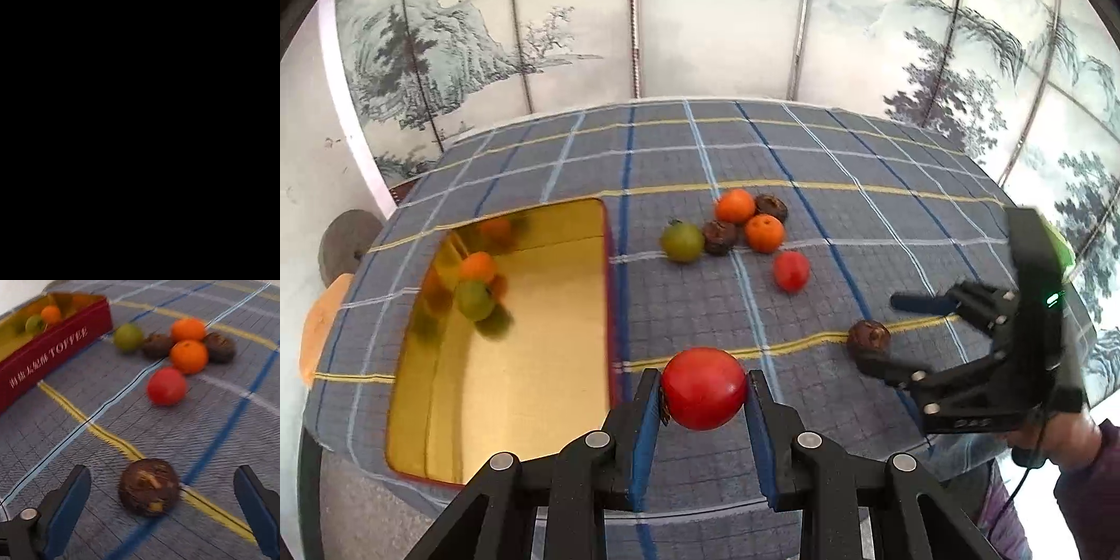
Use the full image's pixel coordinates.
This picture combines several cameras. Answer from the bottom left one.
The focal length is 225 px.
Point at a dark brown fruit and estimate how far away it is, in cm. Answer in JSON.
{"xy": [149, 491], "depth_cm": 12.1}
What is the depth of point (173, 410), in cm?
19.3
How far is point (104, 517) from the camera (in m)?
0.132
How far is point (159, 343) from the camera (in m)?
0.233
